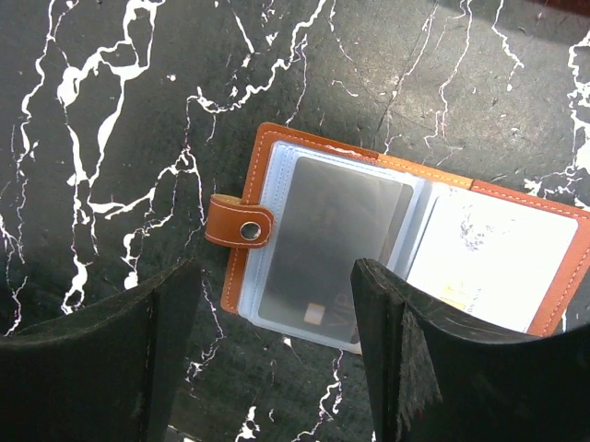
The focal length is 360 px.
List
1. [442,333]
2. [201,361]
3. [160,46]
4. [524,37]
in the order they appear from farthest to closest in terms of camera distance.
[201,361]
[160,46]
[524,37]
[442,333]

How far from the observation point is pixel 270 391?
0.215m

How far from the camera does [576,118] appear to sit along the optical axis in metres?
0.152

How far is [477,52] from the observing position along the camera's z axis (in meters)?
0.152

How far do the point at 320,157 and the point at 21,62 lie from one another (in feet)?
0.540

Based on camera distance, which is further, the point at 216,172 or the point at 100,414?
the point at 216,172

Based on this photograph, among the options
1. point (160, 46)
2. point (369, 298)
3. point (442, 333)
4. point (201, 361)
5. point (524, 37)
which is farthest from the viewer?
point (201, 361)

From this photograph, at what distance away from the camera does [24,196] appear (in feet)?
0.681

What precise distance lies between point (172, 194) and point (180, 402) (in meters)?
0.135

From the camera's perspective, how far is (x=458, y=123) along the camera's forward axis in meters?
0.160

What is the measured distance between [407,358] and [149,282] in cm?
7.8

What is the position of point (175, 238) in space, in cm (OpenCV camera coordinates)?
(-6.6, 0.8, 19.8)

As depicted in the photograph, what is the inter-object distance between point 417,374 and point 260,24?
0.155 meters

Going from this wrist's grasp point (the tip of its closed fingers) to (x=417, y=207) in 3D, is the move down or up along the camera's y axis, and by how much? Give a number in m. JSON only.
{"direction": "up", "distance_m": 0.024}

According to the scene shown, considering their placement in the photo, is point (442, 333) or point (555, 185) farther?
point (555, 185)

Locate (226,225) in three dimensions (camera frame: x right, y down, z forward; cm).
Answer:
(-3.2, 0.0, 16.5)

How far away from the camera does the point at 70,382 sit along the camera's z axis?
59mm

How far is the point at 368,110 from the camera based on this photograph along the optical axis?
0.541ft

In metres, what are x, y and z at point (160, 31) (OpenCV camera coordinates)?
(-0.064, -0.092, 0.171)

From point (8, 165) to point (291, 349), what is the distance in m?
0.192

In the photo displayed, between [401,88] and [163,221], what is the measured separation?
13.7 centimetres

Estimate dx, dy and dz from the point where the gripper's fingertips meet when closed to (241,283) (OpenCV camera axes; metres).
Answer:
(-0.021, 0.014, 0.042)

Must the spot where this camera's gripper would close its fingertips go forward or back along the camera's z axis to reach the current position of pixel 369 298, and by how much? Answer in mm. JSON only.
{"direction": "back", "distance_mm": 28}

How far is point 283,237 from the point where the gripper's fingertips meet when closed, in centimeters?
2.7

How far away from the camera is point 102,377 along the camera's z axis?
6.9 cm

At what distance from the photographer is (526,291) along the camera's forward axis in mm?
161

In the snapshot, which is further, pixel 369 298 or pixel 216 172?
pixel 216 172
